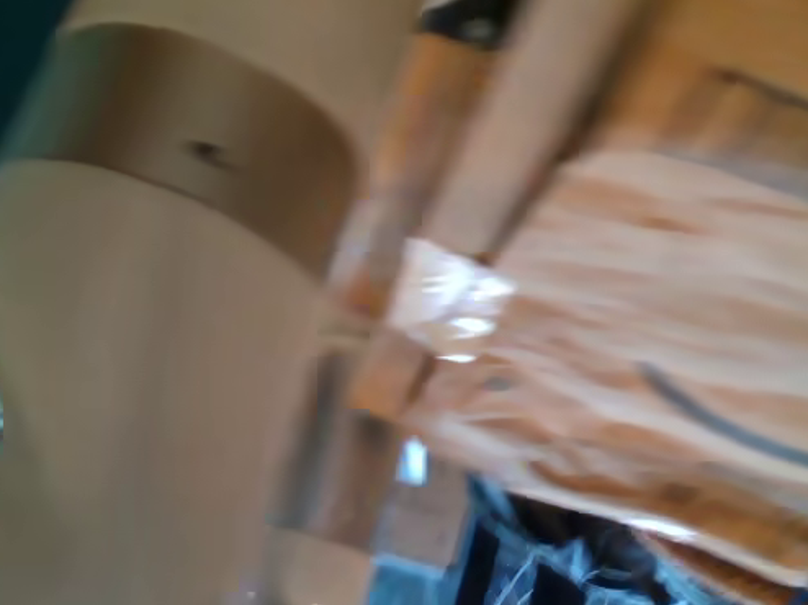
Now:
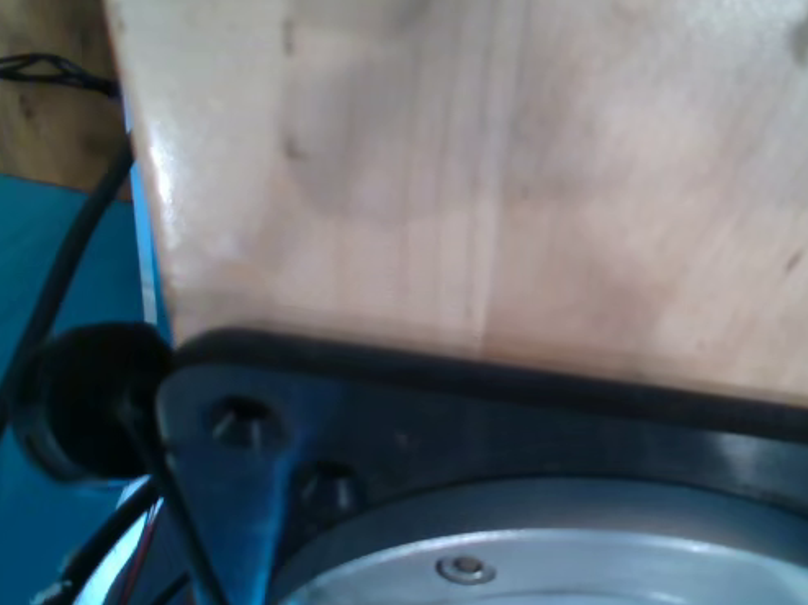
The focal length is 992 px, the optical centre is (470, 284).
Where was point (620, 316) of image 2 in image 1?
out of view
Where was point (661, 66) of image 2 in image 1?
out of view
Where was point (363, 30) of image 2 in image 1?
out of view
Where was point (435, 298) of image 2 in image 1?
out of view
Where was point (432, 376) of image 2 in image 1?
out of view
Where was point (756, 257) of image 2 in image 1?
out of view
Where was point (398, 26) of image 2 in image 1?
out of view
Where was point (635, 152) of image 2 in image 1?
out of view
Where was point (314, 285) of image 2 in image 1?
out of view
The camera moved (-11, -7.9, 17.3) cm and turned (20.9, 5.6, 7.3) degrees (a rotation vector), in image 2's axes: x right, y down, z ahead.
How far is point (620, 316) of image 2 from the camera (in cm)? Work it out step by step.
In image 1: out of view, so can't triangulate
Depth ≈ 12.9 cm
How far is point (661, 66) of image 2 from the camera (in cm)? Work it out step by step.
In image 1: out of view, so can't triangulate
Depth ≈ 10.3 cm
